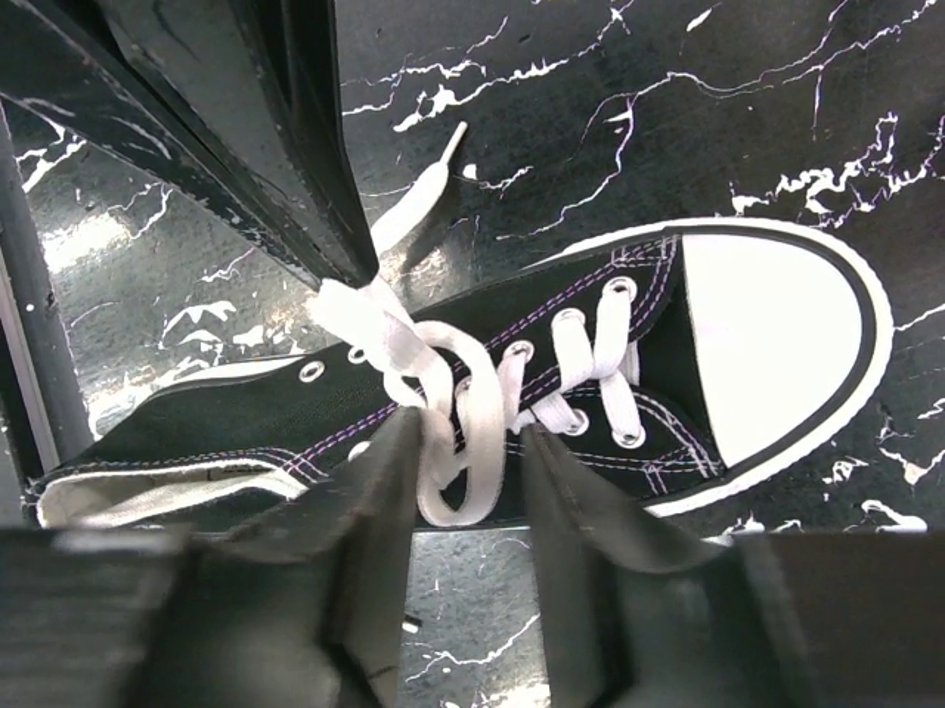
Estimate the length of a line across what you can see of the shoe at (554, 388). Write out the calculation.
Physical size ≈ 24.2 cm
Opposite edges: (37, 483), (893, 327)
Size in pixels = √((893 − 37)² + (483 − 327)²) = 870 px
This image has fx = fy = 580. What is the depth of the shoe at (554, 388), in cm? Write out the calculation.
Depth = focal length × physical size / size in pixels = 580 × 24.2 / 870 = 16.1 cm
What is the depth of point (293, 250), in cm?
10.8
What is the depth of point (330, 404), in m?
0.175
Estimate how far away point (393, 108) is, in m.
0.225
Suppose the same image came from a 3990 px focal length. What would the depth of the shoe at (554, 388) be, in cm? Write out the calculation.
Depth = focal length × physical size / size in pixels = 3990 × 24.2 / 870 = 111.0 cm
